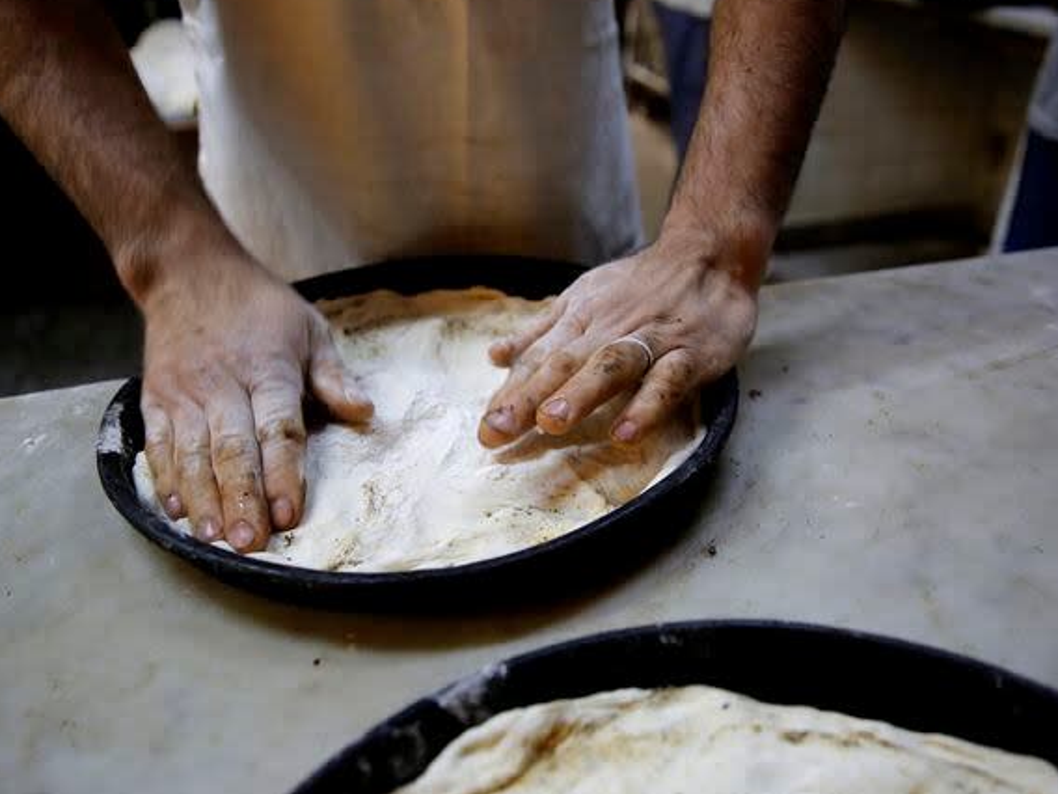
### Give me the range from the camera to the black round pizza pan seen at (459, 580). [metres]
0.546

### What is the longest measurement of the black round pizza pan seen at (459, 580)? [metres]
0.310

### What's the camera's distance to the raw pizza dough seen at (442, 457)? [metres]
0.667

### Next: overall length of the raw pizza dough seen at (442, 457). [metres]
0.330

